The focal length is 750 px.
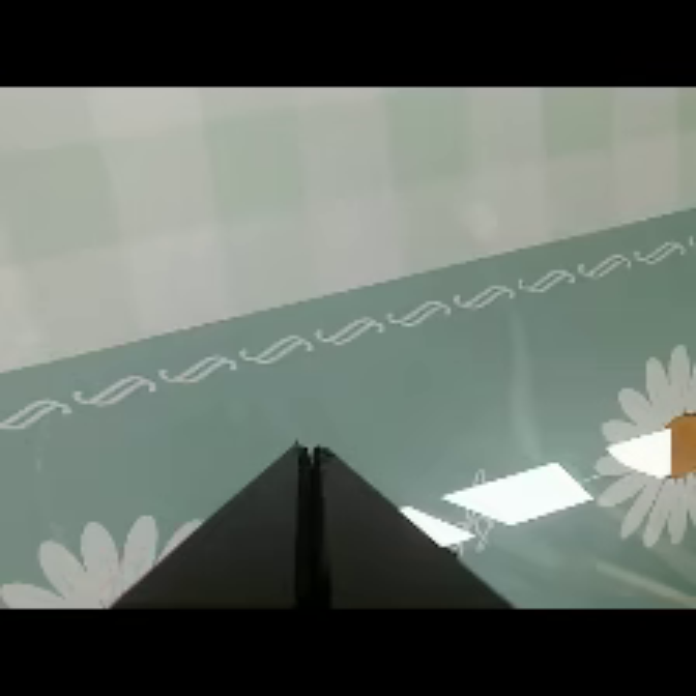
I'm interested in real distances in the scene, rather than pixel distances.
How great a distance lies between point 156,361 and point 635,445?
0.264 metres

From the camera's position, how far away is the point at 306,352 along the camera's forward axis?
32.8 centimetres

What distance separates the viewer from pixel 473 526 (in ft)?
1.260

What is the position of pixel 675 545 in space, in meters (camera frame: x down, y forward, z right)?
(0.109, 0.439, 0.206)

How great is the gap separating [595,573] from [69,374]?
305 mm

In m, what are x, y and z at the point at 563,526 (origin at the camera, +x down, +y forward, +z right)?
(0.091, 0.405, 0.130)

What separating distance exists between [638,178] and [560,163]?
4.7cm

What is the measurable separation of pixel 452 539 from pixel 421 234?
157mm

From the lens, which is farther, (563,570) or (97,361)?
(563,570)

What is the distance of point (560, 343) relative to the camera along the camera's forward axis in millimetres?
375

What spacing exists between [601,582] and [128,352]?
0.296 metres

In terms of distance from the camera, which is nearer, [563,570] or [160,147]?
[160,147]

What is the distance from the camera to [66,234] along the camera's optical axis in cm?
28.2

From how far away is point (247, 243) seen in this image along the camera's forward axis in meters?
0.307

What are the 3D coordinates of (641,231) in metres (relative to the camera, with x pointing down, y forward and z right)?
(-0.065, 0.374, 0.159)

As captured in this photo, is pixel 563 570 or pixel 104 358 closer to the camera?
pixel 104 358

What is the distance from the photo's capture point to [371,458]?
1.158ft

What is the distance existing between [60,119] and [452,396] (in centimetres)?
20.9

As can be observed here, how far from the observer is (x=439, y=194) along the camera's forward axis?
0.331m

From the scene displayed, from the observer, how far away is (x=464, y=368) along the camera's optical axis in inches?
14.12

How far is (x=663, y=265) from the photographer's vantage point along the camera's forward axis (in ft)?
1.261
